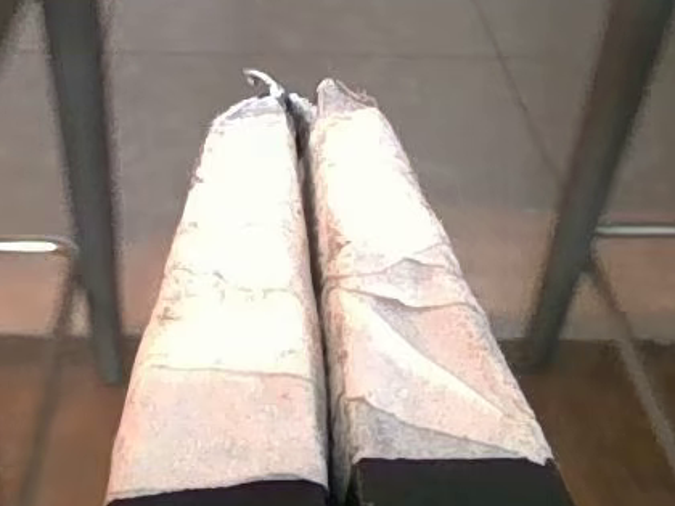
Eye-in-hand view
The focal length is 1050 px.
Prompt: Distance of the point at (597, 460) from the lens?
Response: About 39.8 in from the camera.

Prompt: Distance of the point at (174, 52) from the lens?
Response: About 59.3 in from the camera.

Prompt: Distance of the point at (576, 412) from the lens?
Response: About 41.5 in from the camera.

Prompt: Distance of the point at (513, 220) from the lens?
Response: About 50.6 in from the camera.

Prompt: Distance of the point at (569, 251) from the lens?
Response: About 39.1 in from the camera.

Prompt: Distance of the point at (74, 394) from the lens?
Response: About 39.5 in from the camera.

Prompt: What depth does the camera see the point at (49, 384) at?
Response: The depth is 39.5 in.

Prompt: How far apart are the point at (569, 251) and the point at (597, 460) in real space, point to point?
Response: That's roughly 7.7 in.

